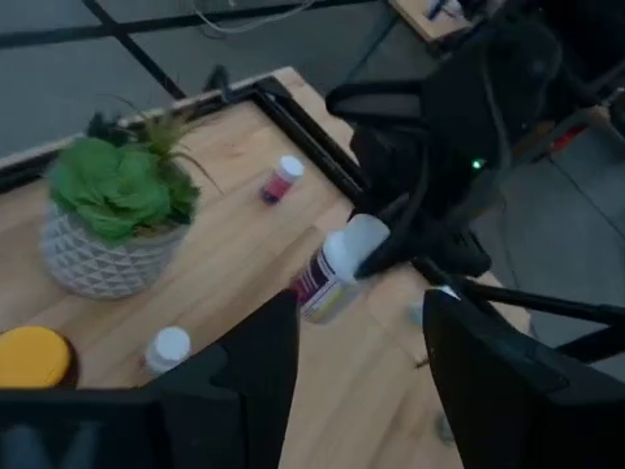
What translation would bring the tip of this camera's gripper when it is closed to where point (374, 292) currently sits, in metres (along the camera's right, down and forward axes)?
(0.088, 0.076, 0.585)

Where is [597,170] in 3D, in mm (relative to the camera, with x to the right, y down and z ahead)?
(3522, -798, 5054)

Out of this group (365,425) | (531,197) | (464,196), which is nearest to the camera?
(464,196)

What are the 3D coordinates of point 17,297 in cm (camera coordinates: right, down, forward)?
(-28.8, 6.2, 41.9)

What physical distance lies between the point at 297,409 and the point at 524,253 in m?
3.088

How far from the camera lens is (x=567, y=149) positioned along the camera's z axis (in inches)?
192.08

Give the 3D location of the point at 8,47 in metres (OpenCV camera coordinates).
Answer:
(-1.111, -0.684, 1.577)

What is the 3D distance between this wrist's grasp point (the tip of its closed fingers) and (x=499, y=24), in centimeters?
22.0

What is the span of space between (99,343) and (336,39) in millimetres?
3127

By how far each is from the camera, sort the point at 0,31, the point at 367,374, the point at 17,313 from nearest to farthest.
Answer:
1. the point at 17,313
2. the point at 367,374
3. the point at 0,31

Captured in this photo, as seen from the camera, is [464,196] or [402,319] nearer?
[464,196]

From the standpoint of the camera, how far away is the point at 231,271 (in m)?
0.568

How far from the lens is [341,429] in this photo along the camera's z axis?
48.1 centimetres

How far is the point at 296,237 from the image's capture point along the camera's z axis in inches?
26.18

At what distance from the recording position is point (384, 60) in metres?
3.388

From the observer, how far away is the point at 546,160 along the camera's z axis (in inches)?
175.49

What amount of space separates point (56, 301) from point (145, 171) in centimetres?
17.6

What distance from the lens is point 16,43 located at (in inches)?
63.13

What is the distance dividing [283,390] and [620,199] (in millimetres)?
6165

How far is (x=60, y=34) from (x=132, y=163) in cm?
177.7

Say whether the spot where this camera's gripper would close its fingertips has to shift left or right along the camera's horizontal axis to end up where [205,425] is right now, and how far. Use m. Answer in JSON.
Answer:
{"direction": "left", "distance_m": 0.026}

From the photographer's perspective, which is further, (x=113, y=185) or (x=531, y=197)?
(x=531, y=197)

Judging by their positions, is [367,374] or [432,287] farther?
[432,287]

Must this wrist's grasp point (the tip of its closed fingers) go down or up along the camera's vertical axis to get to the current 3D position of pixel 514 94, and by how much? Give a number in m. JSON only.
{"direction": "up", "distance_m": 0.099}

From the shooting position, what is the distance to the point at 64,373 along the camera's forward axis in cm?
29.4

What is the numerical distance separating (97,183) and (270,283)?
282 mm

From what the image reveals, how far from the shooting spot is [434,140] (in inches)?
11.00
